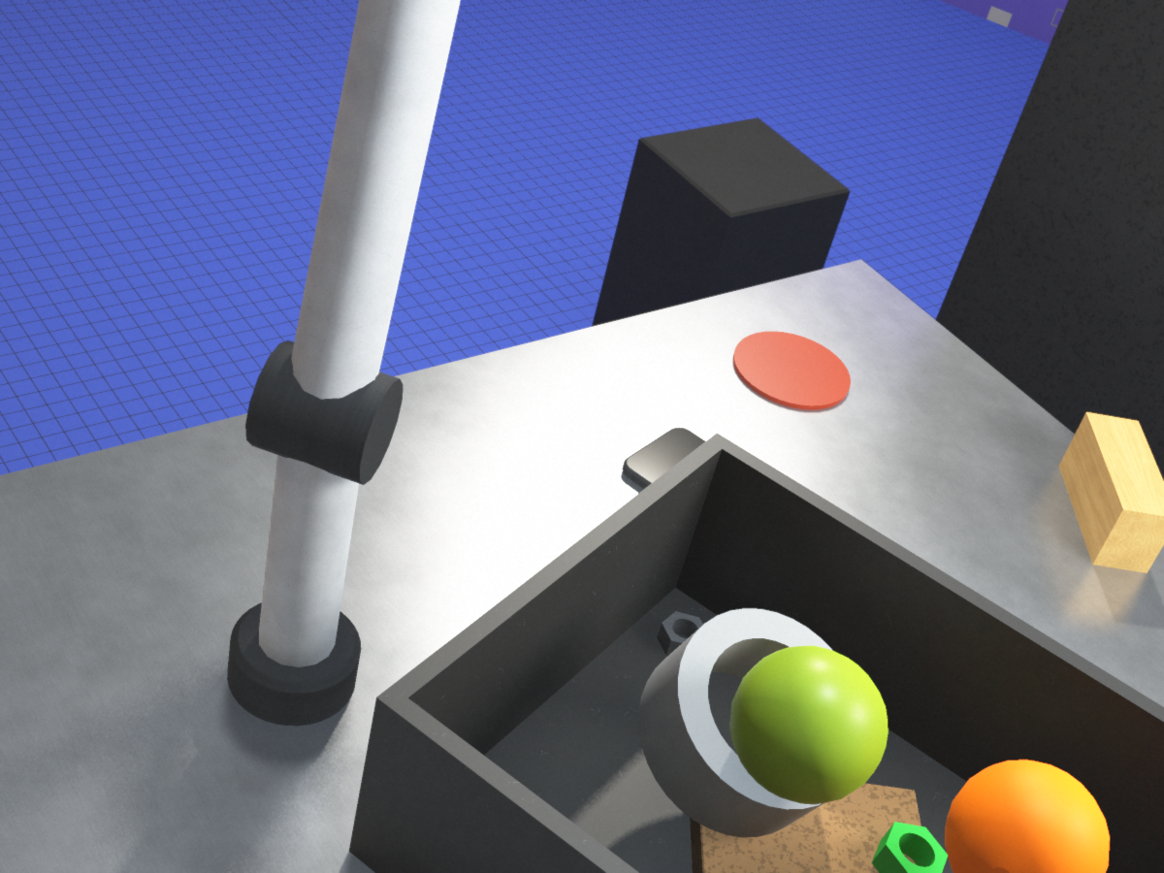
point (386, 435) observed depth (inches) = 30.9
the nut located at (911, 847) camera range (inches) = 33.5
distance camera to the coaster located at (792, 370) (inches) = 48.2
